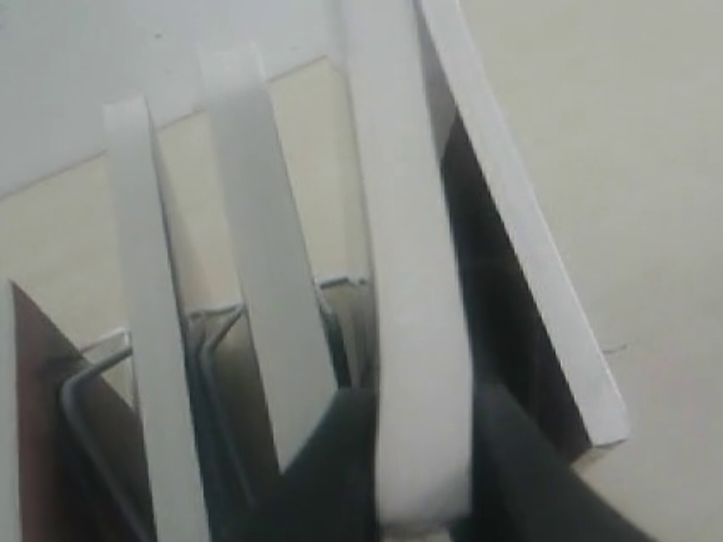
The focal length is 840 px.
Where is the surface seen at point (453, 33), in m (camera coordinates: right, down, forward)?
(0.026, -0.067, 0.234)

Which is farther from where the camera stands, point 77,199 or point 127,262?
point 77,199

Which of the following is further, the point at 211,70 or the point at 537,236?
the point at 211,70

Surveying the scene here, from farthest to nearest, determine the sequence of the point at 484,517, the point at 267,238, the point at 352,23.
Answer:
the point at 267,238 → the point at 352,23 → the point at 484,517

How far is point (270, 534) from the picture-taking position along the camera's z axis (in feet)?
0.255

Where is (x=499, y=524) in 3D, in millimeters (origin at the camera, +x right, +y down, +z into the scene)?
(14, 26, 86)

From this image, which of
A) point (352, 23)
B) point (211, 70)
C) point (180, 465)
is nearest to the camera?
point (352, 23)

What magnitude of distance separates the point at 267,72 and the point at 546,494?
1.399 feet

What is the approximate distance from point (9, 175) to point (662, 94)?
0.359 m

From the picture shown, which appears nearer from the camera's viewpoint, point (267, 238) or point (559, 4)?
point (267, 238)

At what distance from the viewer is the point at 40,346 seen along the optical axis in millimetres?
222

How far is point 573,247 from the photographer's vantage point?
0.436m

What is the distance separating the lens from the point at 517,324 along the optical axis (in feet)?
0.723

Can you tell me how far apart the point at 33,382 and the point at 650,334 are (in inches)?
11.86

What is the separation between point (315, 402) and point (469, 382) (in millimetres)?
94

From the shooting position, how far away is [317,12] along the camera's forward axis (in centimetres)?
45.3

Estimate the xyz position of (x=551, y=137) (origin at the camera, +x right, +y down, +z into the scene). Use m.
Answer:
(0.106, -0.075, 0.465)

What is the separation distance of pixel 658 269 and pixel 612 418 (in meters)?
0.258

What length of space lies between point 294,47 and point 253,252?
11.21 inches

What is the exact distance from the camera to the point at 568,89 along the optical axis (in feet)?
1.566

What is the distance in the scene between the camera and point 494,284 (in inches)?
9.07

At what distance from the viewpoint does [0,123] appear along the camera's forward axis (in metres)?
0.426

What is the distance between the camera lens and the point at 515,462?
0.301ft
